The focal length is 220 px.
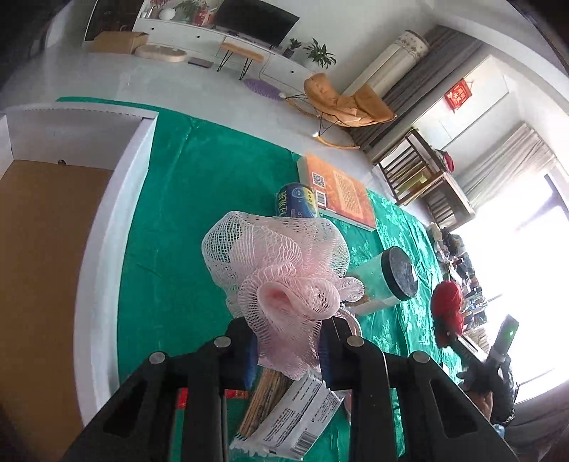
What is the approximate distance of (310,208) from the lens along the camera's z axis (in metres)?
0.315

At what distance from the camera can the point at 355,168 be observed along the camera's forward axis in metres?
1.968

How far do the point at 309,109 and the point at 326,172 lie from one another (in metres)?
2.009

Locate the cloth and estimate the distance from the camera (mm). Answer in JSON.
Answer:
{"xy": [199, 199], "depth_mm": 283}

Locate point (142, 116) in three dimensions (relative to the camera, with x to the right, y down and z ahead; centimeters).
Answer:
(-16.0, -14.1, 17.0)

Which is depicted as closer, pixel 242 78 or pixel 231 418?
pixel 231 418

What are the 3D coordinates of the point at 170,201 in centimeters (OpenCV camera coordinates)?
(-15.5, -5.6, 25.5)

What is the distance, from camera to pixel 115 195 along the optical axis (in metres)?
0.133

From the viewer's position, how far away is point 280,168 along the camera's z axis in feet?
1.363

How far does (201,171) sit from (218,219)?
88 mm

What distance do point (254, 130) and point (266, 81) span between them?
113.6cm

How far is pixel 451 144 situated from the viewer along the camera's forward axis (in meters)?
2.007

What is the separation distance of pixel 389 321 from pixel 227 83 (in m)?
2.202

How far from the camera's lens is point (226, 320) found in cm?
22.9

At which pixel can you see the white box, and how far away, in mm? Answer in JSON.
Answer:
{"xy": [107, 227], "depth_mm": 122}

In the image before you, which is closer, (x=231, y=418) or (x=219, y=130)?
(x=231, y=418)

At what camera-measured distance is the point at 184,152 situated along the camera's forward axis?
11.93 inches

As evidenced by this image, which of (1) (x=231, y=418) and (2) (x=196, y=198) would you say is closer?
(1) (x=231, y=418)

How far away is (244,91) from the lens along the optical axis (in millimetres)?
1663
